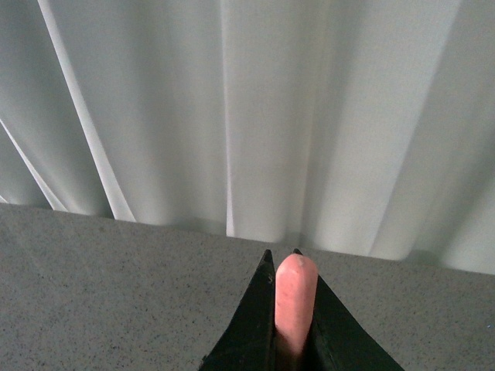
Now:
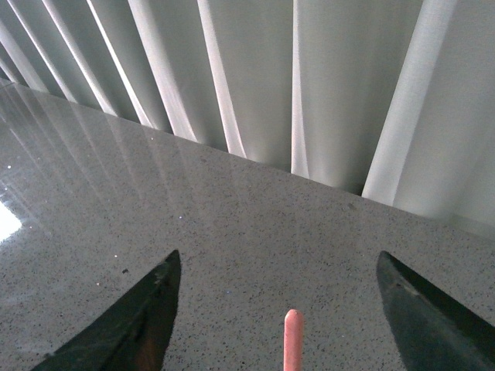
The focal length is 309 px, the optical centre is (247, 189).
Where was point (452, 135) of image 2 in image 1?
[138, 163]
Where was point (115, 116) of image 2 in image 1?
out of view
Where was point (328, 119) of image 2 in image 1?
[53, 159]
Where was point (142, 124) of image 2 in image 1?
out of view
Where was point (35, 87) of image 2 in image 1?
out of view
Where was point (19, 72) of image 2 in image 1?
out of view
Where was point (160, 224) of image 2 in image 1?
out of view
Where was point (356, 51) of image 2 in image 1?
[52, 103]
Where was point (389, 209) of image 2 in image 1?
[131, 226]
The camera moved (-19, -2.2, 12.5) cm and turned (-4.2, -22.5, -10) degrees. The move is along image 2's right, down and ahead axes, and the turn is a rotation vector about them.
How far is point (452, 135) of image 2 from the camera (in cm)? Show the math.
Match in image 1: (138, 163)
Lens distortion: small
With the camera's turn undone = (138, 163) rotated by (4.2, 22.5, 10) degrees = (270, 134)
Shift in x = 270 - 452 = -182 px
Pixels from centre = 270 - 247 = 23 px
Depth = (focal length * move right - pixels from centre * move ahead) / shift = (309 * (-19) - 23 * 12.5) / (-182) = (-5871 - 287.5) / (-182) = -6158.5 / (-182) = 33.8 cm
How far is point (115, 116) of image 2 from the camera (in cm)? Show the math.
Match in image 1: out of view, so can't triangulate
Depth by eye: about 79.2 cm
